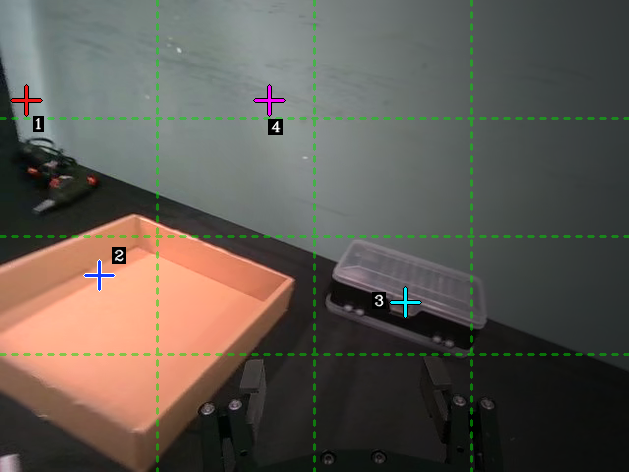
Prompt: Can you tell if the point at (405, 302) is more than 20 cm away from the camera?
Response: yep

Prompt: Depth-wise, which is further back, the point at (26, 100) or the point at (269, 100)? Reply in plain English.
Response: Of the point at (26, 100) and the point at (269, 100), the one sitting further away is the point at (26, 100).

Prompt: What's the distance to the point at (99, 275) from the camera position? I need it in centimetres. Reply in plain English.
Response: The range from the camera to the point at (99, 275) is 38.8 cm.

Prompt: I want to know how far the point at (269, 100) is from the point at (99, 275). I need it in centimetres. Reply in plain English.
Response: Measured point to point, the point at (269, 100) and the point at (99, 275) are 49.2 cm apart.

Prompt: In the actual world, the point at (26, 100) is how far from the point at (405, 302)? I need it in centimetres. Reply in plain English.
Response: The 3D distance between the point at (26, 100) and the point at (405, 302) comes to 111.5 cm.

